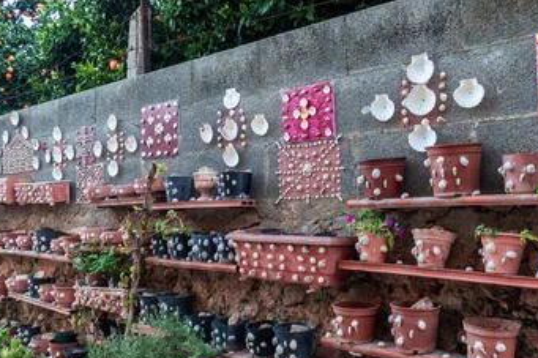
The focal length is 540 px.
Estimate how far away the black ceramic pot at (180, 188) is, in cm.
320.7
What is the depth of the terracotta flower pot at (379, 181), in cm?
231.1
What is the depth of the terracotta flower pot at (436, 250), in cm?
215.2
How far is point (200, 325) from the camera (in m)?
3.127
